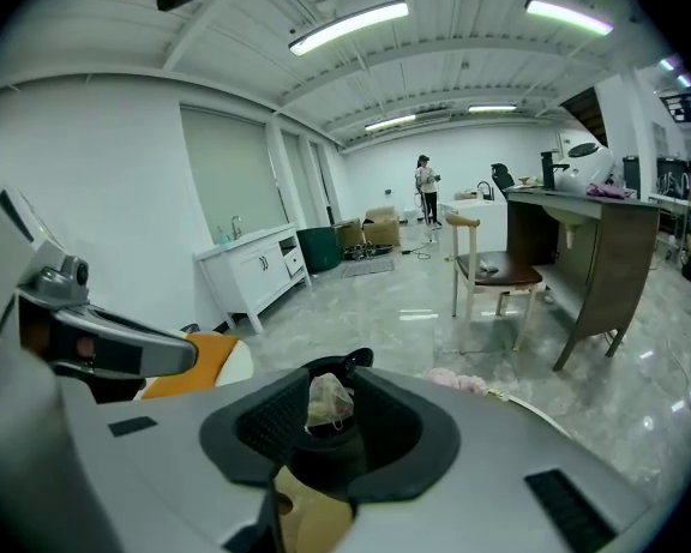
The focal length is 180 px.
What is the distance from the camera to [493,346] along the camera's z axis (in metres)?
0.799

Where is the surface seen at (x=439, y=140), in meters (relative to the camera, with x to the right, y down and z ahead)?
(2.507, -3.528, 3.848)

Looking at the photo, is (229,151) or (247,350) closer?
(247,350)

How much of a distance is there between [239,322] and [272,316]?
0.406 meters

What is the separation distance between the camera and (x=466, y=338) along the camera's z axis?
31.43 inches

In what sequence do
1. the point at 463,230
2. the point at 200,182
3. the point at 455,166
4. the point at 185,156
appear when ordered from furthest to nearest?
the point at 455,166 > the point at 463,230 > the point at 200,182 > the point at 185,156

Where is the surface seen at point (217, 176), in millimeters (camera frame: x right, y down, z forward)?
(-1459, -1166, 1658)

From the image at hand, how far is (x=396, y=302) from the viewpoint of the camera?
4.685ft

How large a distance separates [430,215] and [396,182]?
1.683 metres

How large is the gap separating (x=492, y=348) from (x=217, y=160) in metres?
3.005

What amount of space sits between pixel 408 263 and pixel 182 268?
7.728 ft

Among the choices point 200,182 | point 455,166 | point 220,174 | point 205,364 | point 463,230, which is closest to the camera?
point 205,364

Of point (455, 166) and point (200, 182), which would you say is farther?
point (455, 166)

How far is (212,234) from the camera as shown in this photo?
1.622m

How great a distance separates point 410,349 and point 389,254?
6.060ft

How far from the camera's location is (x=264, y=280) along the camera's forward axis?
153.5 centimetres

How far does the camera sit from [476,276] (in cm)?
71.4

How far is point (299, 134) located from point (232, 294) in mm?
3536

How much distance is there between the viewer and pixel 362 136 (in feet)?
14.643

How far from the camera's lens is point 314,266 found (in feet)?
8.432

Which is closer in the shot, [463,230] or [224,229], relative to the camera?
[224,229]

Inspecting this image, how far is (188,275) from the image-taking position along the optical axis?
1274mm

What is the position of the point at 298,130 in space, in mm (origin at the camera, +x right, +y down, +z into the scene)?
(-890, -2899, 2937)
